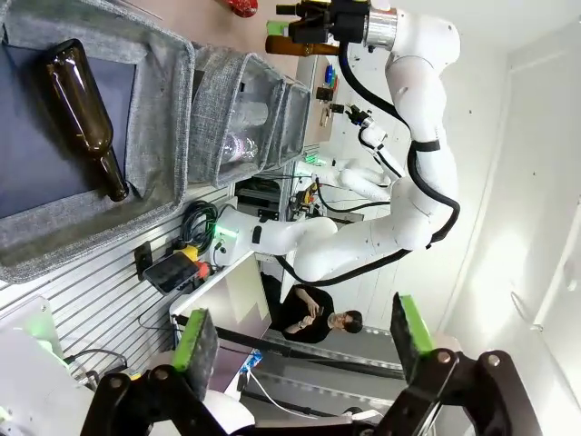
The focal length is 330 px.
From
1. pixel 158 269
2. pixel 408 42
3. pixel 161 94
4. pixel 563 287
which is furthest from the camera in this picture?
pixel 563 287

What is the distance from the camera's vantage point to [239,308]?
116.8 cm

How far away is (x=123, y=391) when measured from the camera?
0.08m

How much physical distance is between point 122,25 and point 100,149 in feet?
0.44

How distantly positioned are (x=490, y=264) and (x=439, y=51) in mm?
3157

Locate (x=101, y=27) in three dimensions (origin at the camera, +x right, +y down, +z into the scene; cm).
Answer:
(-20.4, -20.9, 26.4)

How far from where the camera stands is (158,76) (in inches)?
15.19

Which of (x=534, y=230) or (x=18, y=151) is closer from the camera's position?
(x=18, y=151)

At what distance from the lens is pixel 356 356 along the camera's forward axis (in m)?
3.55

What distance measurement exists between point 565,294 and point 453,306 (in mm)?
2326

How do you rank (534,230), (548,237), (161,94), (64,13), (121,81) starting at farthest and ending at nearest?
(534,230) → (548,237) → (161,94) → (121,81) → (64,13)

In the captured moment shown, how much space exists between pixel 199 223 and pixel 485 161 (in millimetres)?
3488

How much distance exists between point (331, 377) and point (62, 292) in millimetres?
3266

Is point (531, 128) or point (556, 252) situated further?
point (531, 128)

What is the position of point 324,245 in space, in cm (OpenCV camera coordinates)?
(9.6, 6.7, 96.7)

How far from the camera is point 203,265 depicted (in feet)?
2.73

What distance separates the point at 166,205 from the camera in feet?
1.33

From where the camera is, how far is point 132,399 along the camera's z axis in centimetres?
8.5

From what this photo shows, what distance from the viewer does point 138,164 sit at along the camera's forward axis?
40.6 centimetres

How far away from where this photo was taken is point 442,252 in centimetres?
371.8

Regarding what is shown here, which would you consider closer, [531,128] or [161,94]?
[161,94]

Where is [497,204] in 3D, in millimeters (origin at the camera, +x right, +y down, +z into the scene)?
(2206, -196, 3044)

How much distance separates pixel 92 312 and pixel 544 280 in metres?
2.64
